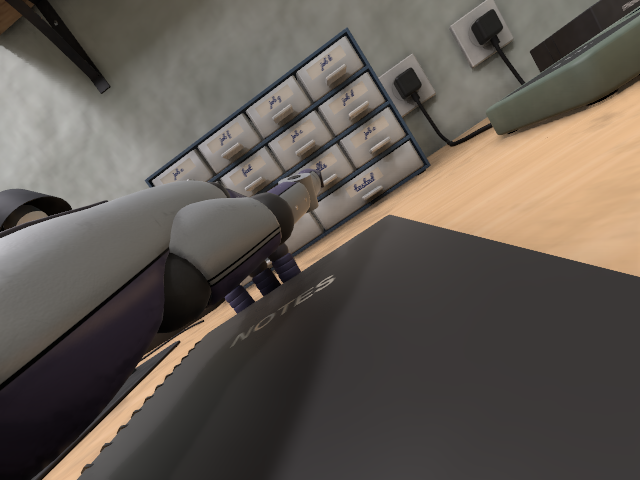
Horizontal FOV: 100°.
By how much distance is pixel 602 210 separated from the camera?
2.74 inches

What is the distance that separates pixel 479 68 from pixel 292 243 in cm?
48.1

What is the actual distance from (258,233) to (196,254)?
0.081 feet

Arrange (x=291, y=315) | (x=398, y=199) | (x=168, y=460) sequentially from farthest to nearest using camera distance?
1. (x=398, y=199)
2. (x=291, y=315)
3. (x=168, y=460)

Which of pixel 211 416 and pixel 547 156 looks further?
pixel 547 156

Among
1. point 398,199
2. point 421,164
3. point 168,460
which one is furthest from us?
point 421,164

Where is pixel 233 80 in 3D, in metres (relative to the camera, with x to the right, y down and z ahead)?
(-0.164, -0.302, 0.514)

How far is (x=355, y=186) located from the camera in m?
0.353

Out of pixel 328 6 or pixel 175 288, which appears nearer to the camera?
pixel 175 288

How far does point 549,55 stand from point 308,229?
37.2 centimetres

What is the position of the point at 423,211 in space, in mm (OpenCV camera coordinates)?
(67, -19, 177)

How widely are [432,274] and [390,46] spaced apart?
1.881 ft

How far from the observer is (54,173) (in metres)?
0.549

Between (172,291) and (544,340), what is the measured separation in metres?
0.077

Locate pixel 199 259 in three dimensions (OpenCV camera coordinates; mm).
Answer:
(-35, 6, 78)

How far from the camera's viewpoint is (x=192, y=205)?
9.1 cm

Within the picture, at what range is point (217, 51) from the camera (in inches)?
19.96

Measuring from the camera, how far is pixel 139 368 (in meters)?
0.308

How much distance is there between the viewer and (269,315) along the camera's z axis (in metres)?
0.128

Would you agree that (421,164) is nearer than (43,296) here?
No

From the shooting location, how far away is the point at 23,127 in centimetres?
53.6

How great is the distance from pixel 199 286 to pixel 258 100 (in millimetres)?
331

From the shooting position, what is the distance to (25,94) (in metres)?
0.527
